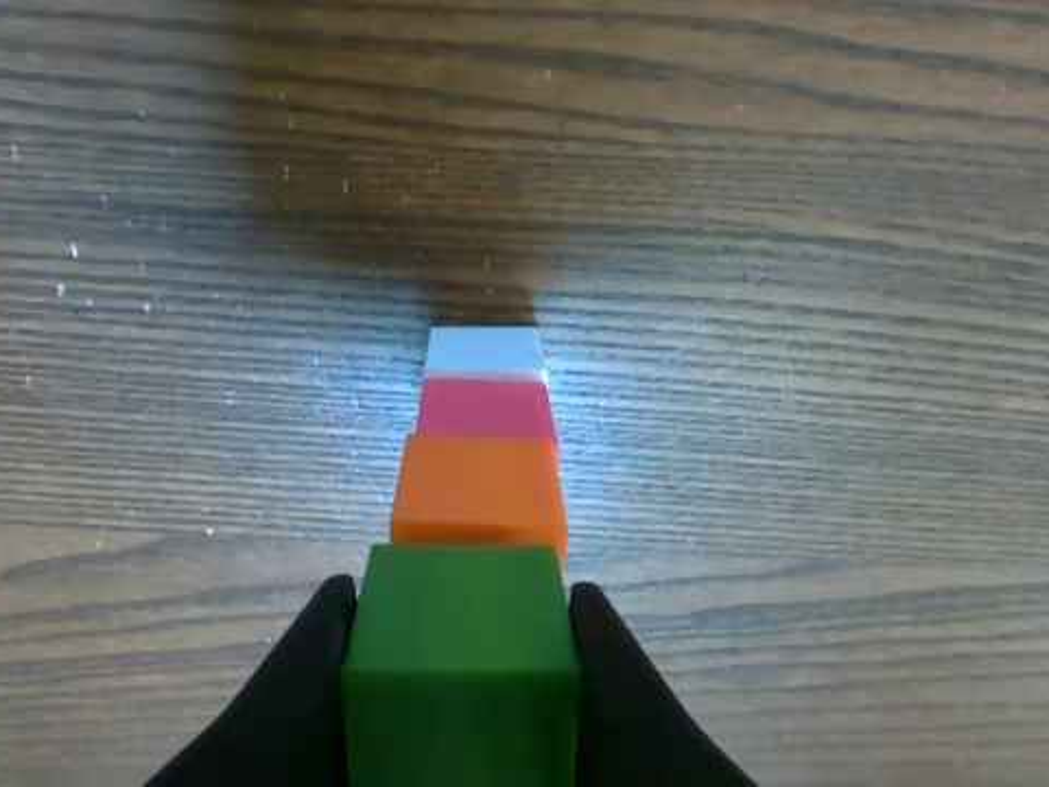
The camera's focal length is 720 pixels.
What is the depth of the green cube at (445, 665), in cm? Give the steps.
Actual size ≈ 2.6 cm
Edges: (344, 665), (578, 665)
Size in the image = 578 - 344 = 234 px
Depth = focal length · actual size / size in the image = 720 · 2.6 / 234 = 8.0 cm
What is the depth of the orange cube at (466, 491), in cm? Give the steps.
Actual size ≈ 2.5 cm
Edges: (399, 482), (563, 504)
Size in the image = √((563 - 399)² + (504 - 482)²) = 165 px
Depth = focal length · actual size / size in the image = 720 · 2.5 / 165 = 10.9 cm
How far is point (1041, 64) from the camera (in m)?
0.146
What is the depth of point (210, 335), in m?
0.174
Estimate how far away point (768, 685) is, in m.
0.220
